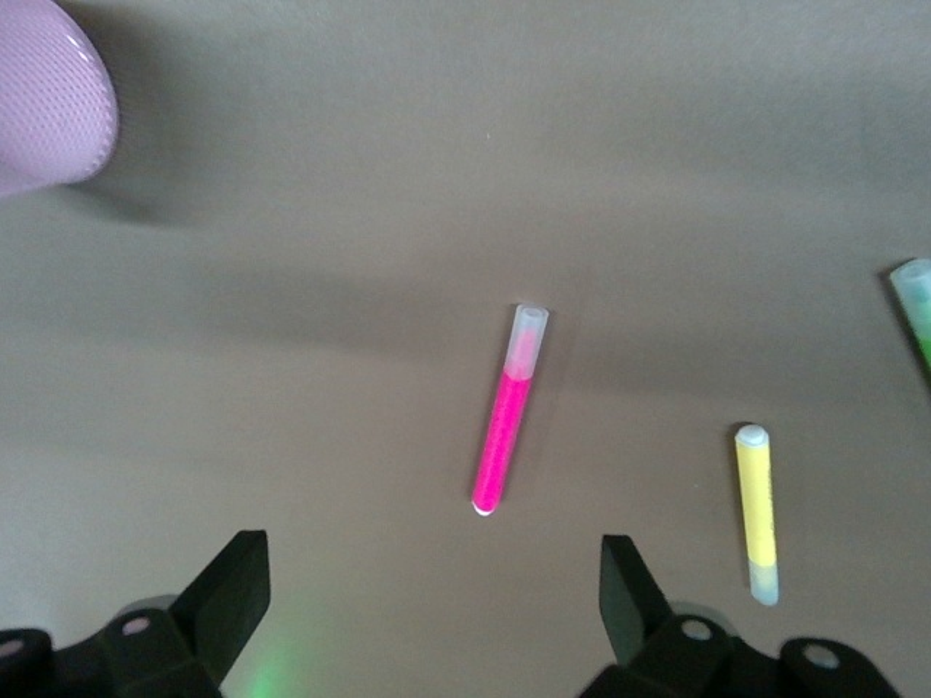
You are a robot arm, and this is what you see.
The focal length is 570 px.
**Question:** Which side of the pink cup do I put my fingers on to slide it farther from the gripper, right or left, in the camera view?
**Answer:** right

**Question:** Which side of the image centre has room free of the pink cup, left or right?
**Answer:** right

